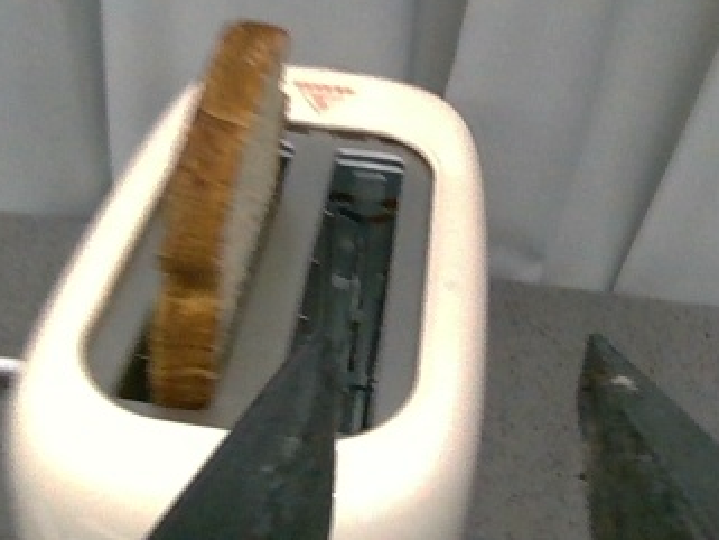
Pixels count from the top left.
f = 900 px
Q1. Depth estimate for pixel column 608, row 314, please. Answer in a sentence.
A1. The depth of pixel column 608, row 314 is 52.1 cm.

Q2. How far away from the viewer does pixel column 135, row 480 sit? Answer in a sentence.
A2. Pixel column 135, row 480 has a depth from the camera of 21.0 cm.

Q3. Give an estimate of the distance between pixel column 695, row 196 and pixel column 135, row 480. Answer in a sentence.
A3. The distance of pixel column 695, row 196 from pixel column 135, row 480 is about 36.0 cm.

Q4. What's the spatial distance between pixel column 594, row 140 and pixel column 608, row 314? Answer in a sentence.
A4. The distance from pixel column 594, row 140 to pixel column 608, row 314 is 10.6 cm.

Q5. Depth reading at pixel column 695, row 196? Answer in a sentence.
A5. The estimated depth of pixel column 695, row 196 from the camera is 47.2 cm.

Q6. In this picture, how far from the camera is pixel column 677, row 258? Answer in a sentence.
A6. Along the camera's viewing axis, pixel column 677, row 258 is 50.7 cm out.

